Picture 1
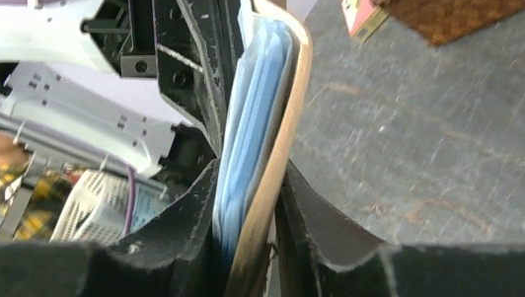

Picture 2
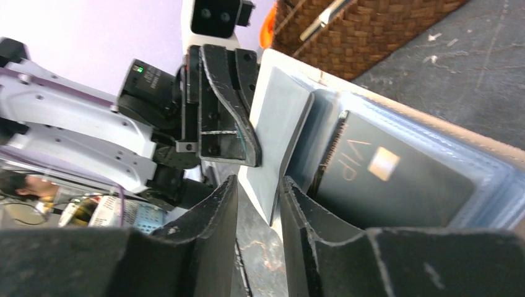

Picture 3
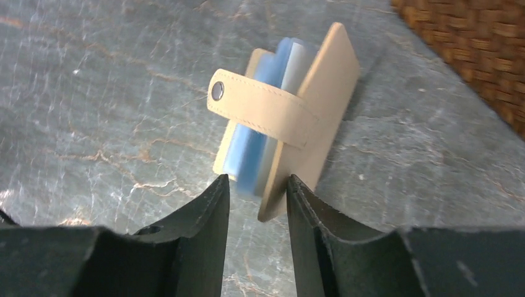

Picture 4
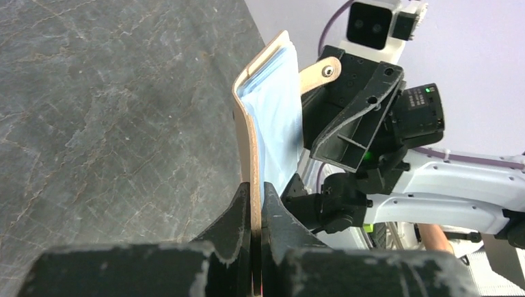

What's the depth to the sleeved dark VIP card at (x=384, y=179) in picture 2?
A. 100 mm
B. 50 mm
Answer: A
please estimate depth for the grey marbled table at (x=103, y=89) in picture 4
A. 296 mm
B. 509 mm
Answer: A
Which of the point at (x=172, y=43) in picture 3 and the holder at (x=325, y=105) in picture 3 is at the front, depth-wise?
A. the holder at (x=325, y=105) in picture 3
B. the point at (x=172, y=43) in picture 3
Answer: A
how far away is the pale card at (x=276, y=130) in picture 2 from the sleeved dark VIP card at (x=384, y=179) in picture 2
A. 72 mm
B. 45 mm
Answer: A
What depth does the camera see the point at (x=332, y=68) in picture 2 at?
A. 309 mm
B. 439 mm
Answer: A
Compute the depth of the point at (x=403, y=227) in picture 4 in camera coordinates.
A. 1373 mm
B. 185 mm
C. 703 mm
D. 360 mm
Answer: A
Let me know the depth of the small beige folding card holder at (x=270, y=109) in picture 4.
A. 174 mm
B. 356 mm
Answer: A
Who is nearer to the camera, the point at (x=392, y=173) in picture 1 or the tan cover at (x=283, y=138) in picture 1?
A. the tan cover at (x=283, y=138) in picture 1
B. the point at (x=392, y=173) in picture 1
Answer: A
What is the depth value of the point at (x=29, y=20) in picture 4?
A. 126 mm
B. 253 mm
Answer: B
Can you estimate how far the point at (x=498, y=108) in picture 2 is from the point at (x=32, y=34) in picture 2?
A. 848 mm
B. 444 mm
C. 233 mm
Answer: A
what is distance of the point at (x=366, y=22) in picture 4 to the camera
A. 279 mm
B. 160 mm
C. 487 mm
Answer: A
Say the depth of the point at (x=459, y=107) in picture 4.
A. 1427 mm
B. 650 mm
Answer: B
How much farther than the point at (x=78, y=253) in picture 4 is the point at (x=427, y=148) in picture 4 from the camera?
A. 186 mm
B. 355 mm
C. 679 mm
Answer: B
